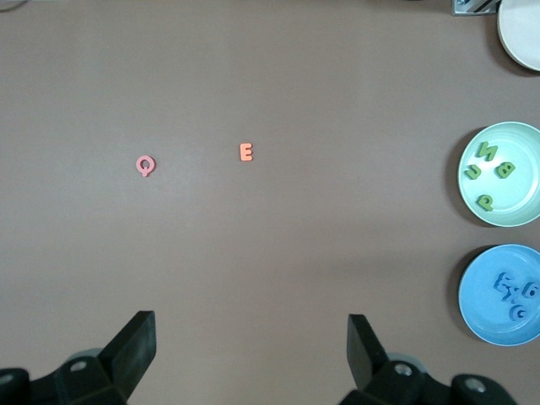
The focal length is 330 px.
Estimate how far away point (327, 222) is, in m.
0.630
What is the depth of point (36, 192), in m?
0.609
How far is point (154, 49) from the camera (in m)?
0.608
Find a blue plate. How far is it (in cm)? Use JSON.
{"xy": [499, 287], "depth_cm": 63.8}
